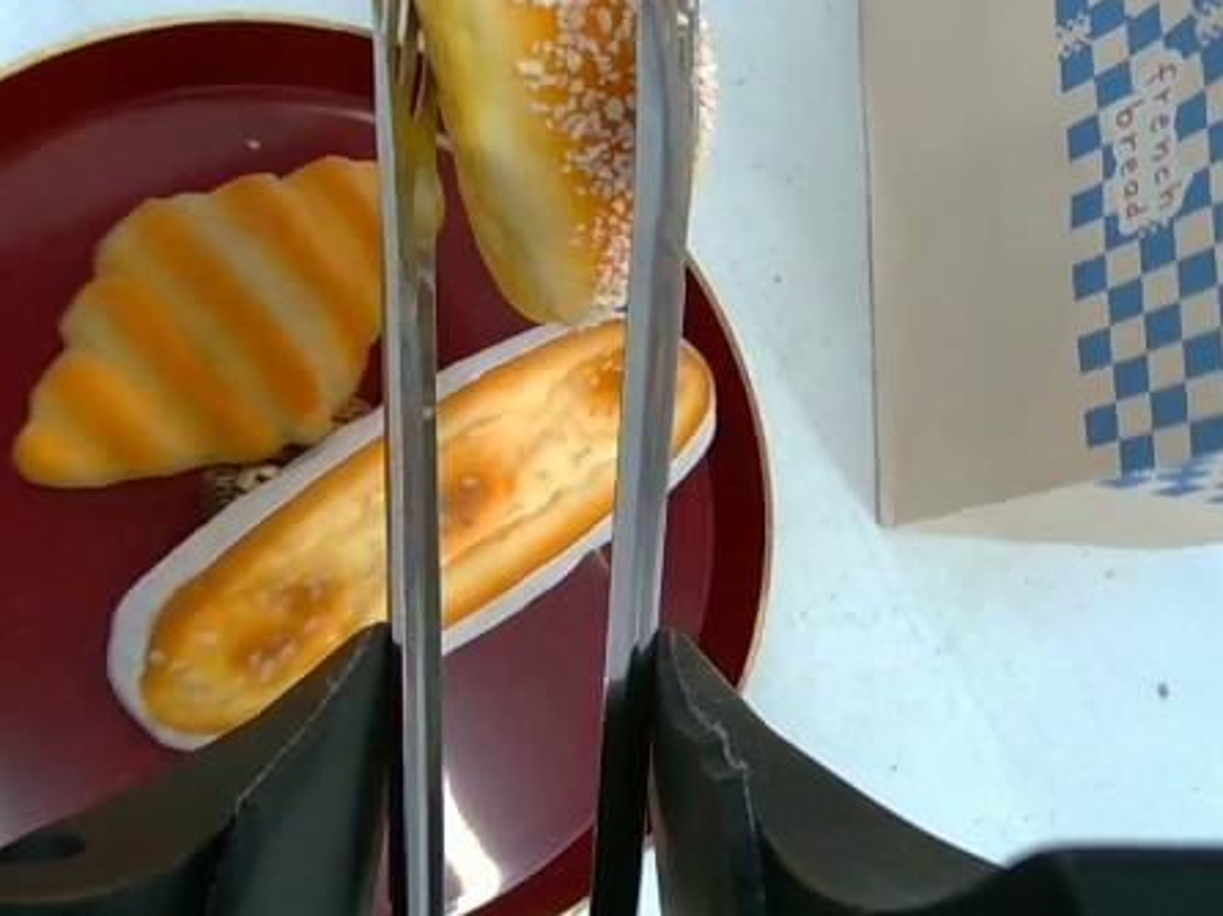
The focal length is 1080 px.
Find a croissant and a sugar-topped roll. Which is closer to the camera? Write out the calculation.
Croissant: at (215, 319), depth ~ 29.2 cm
Sugar-topped roll: at (527, 58), depth ~ 14.8 cm
Comparison: 14.8 < 29.2
Answer: sugar-topped roll
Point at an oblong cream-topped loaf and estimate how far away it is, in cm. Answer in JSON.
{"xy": [511, 478], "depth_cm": 31.9}
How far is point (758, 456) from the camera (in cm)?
37.4
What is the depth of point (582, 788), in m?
0.358
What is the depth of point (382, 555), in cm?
30.4
